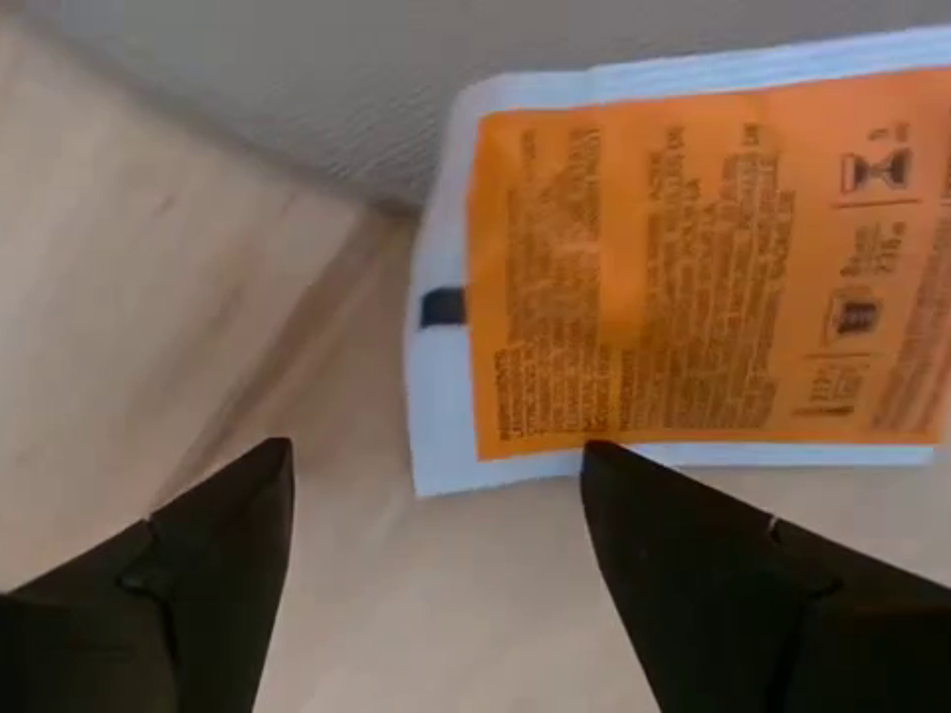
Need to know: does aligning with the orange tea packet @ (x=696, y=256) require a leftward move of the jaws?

no

